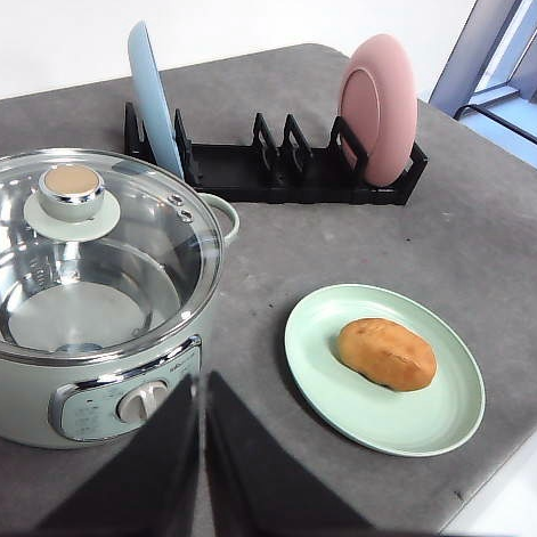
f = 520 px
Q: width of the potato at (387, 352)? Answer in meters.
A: 0.064 m.
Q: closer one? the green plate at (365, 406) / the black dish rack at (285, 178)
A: The green plate.
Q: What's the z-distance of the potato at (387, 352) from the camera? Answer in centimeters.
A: 50.0 cm.
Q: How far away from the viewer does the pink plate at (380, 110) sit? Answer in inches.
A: 25.5 in.
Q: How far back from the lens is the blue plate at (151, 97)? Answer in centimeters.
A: 56.5 cm.
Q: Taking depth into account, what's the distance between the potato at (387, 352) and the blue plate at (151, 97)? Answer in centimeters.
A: 36.1 cm.
